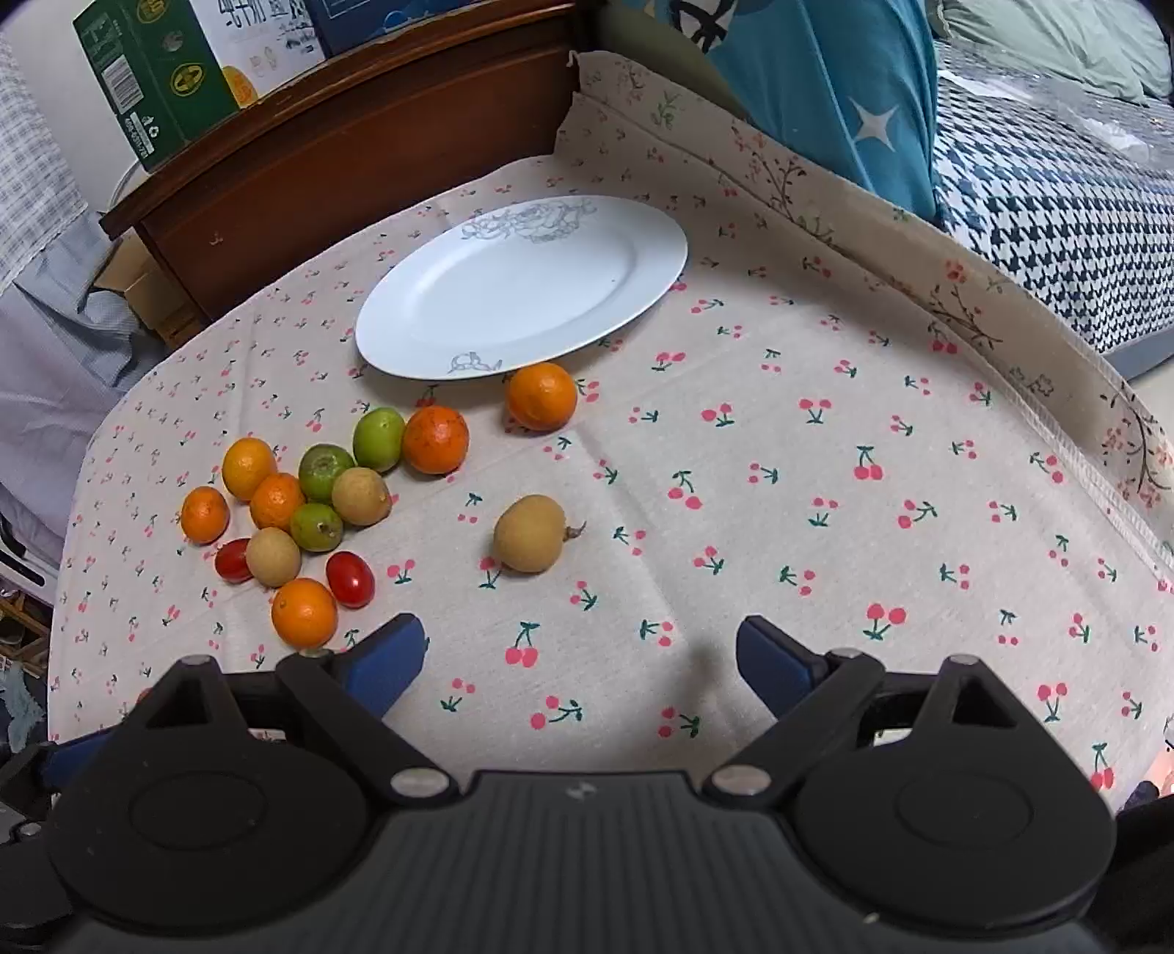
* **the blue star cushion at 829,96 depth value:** 173 millimetres
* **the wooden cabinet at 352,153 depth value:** 378 millimetres
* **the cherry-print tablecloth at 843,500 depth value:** 195 millimetres
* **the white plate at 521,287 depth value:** 308 millimetres
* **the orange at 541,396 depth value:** 234 millimetres
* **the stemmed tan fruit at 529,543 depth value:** 196 millimetres
